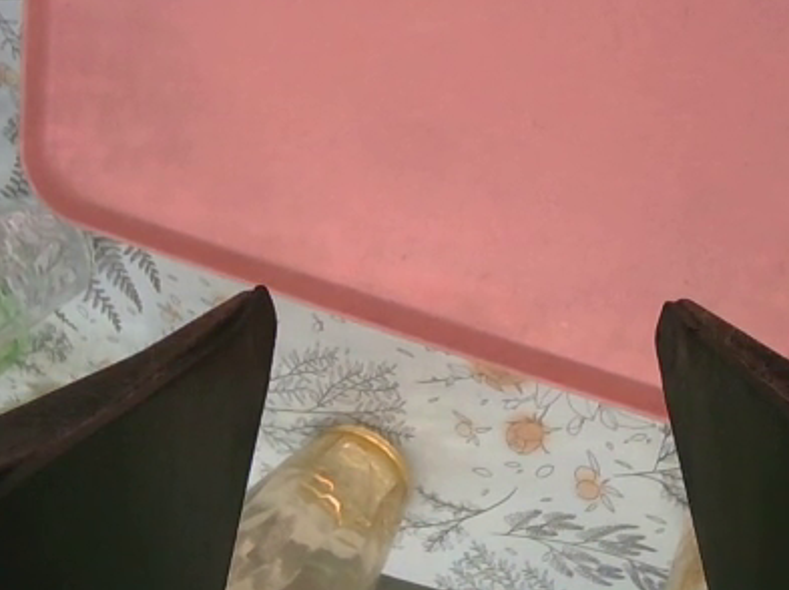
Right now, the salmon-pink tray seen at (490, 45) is 19.5 cm from the gripper tips.
